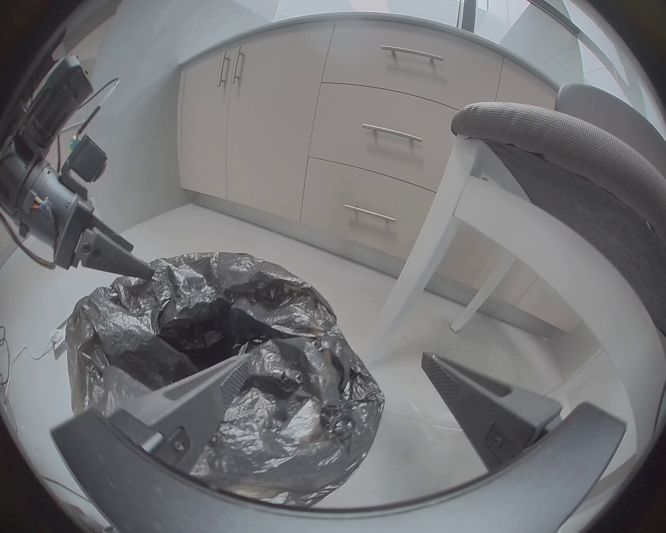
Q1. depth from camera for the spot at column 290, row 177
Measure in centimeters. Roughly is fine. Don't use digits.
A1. Fifty-five centimetres.

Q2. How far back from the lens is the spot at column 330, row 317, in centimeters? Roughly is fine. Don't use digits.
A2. Fifteen centimetres.

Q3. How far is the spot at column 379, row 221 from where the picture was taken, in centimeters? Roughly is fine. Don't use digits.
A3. Fifty-two centimetres.

